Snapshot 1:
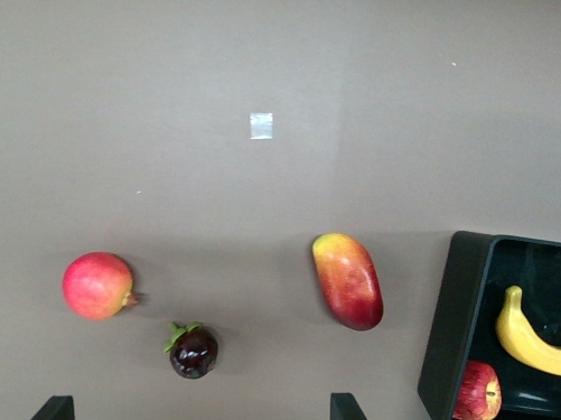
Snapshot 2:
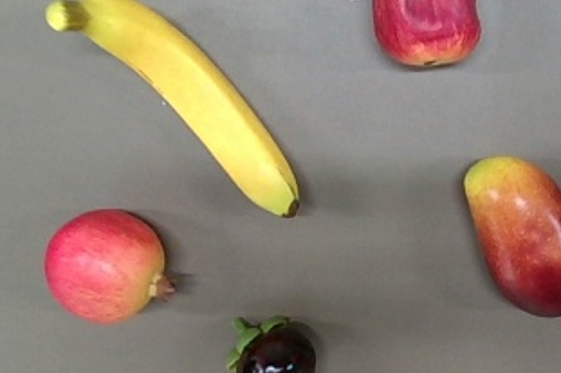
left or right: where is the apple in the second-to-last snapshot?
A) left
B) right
B

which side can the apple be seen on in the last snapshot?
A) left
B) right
B

